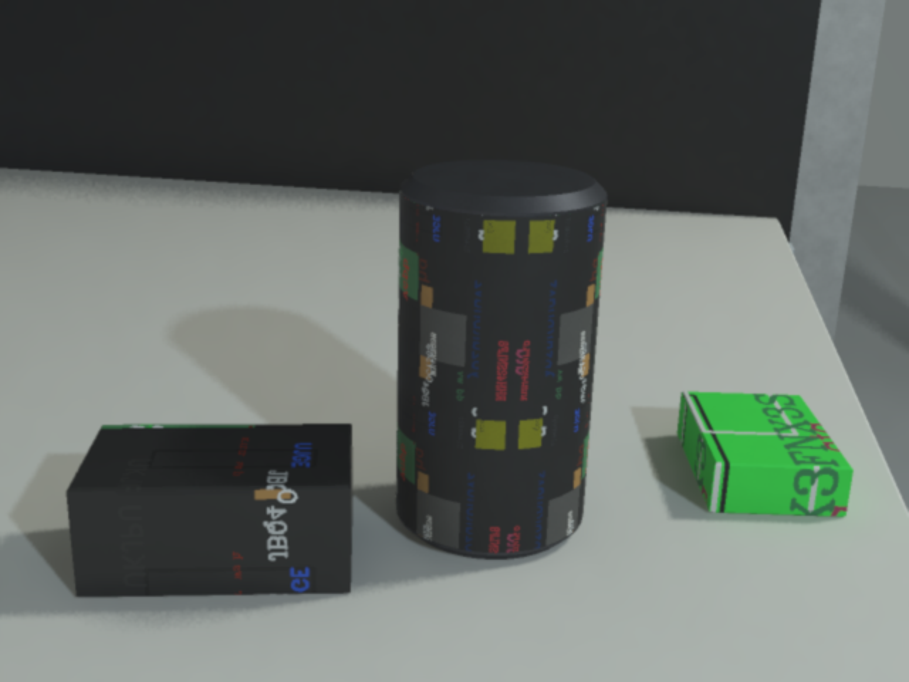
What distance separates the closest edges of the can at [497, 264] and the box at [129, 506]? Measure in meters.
Roughly 0.015 m.

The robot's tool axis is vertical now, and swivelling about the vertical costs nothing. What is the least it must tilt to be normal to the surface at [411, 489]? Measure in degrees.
Roughly 90 deg.

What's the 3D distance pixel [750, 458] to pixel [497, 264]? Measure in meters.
Roughly 0.134 m.

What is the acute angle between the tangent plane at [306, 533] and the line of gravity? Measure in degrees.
Roughly 0 deg.

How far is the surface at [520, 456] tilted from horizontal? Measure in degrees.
Roughly 90 deg.

